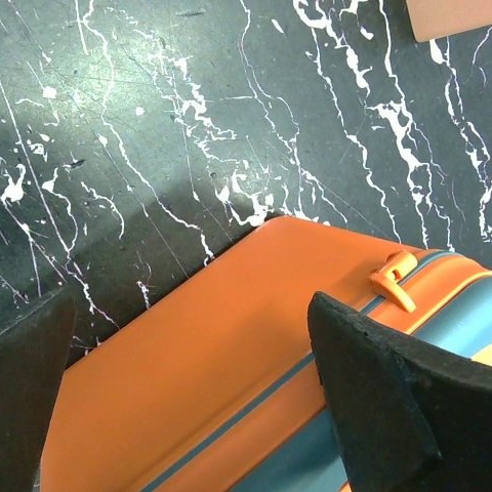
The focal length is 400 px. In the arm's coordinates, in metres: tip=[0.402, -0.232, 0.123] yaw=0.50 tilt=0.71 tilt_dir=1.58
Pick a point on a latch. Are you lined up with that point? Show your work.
Latch: pixel (399, 265)
Going straight down, the gripper lands at: (126, 237)
Gap right in the image ~ 0.075 m
Gap up in the image ~ 0.012 m, after correcting for the viewing angle (in raw pixels, the point is below the landing spot)
Image right, in the arm's axes = (cos(yaw), sin(yaw)) = (cos(0.50), sin(0.50)) = (0.878, 0.479)
Image up, in the arm's axes = (-sin(yaw), cos(yaw)) = (-0.479, 0.878)
Move = gap right * image right + gap up * image up = 0.075 * (0.878, 0.479) + 0.012 * (-0.479, 0.878) = (0.060, 0.046) m
New position = tip + move = (0.402, -0.232) + (0.060, 0.046) = (0.462, -0.186) m
Distance to move = sqrt(0.060**2 + 0.046**2) = 0.076 m
Lined up (within 0.02 m)? 0.076 >= 0.02, so no
